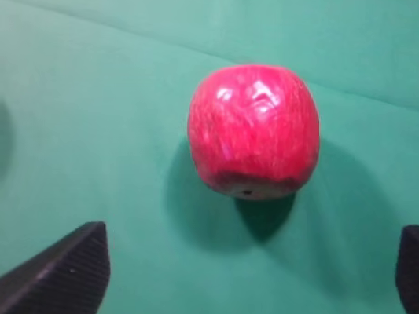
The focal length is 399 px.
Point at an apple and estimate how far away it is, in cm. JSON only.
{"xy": [253, 128], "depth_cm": 19.7}
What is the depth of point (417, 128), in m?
0.279
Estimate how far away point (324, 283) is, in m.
0.253
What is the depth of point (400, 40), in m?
0.296
